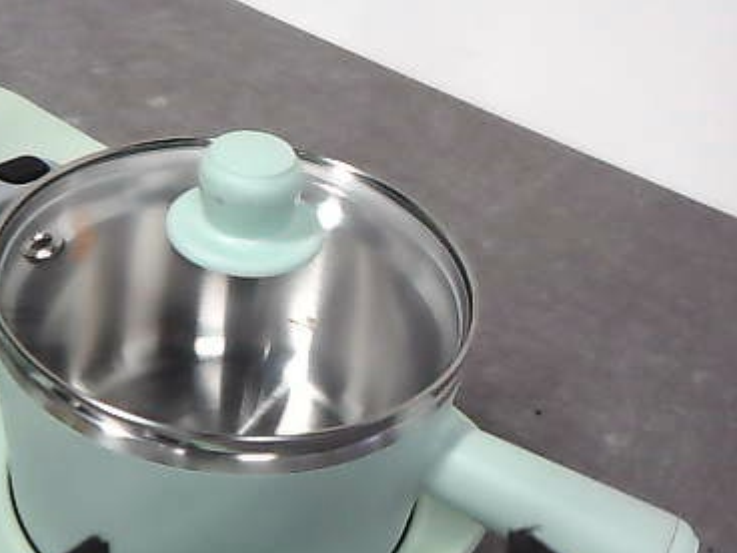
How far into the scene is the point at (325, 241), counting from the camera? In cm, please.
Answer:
about 30.7 centimeters
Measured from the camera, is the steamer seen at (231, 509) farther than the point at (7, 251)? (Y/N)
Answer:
N
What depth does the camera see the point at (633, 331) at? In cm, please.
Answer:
about 56.0 centimeters
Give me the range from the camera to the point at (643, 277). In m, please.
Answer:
about 0.611 meters
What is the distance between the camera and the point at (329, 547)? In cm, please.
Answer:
about 27.3 centimeters
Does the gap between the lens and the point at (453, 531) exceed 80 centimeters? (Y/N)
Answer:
N
